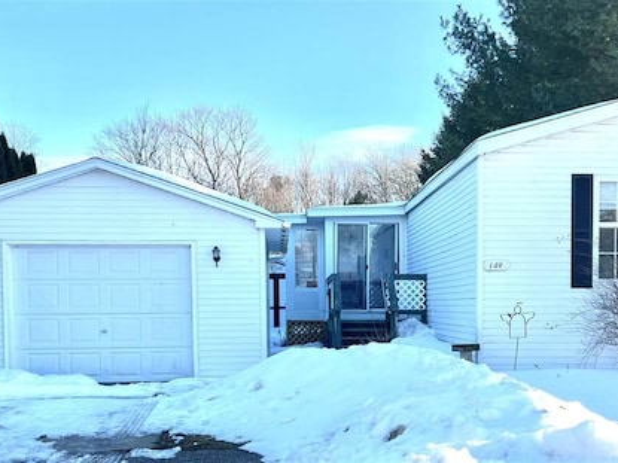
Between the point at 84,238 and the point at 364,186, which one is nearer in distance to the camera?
the point at 84,238

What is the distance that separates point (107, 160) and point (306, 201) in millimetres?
28831

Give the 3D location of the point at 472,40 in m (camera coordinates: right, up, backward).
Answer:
(4.64, 5.40, -18.91)

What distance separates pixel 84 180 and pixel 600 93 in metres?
11.9

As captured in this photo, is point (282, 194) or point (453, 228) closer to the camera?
point (453, 228)

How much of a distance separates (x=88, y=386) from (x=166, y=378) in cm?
130

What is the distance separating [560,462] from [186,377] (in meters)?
7.53

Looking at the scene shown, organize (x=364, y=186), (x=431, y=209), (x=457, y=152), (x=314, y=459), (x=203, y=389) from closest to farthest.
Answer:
(x=314, y=459) → (x=203, y=389) → (x=431, y=209) → (x=457, y=152) → (x=364, y=186)

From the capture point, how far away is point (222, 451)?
20.4 feet

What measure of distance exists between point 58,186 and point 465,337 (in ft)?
21.8

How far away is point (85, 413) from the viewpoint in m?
8.13

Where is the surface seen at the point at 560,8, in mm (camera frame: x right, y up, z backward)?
(6033, 5363, -15842)

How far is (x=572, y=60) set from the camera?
1661cm

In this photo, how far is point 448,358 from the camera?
7.21m

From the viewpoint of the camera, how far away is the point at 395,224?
50.8 ft

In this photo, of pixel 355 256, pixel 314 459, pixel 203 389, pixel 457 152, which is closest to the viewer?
pixel 314 459

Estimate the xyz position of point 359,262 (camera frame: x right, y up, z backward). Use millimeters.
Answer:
(1162, -713, -15441)

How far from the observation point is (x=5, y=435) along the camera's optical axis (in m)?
6.97

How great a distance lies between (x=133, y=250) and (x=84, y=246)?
739 mm

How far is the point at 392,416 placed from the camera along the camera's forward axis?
18.7 feet

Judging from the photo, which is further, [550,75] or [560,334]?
[550,75]

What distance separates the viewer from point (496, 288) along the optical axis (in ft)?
31.7

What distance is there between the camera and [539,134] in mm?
9534
